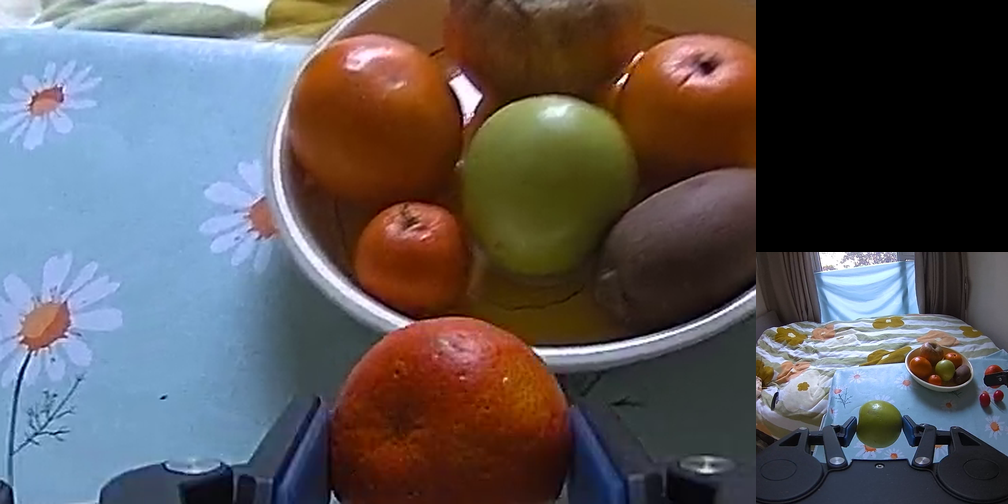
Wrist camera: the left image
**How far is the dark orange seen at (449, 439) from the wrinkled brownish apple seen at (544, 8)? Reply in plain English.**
Between the dark orange seen at (449, 439) and the wrinkled brownish apple seen at (544, 8), the distance is 0.227 meters.

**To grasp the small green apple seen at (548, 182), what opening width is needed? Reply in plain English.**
The real width of the small green apple seen at (548, 182) is roughly 0.050 meters.

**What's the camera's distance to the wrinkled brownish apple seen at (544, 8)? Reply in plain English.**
In camera coordinates, the wrinkled brownish apple seen at (544, 8) has a depth of 0.330 meters.

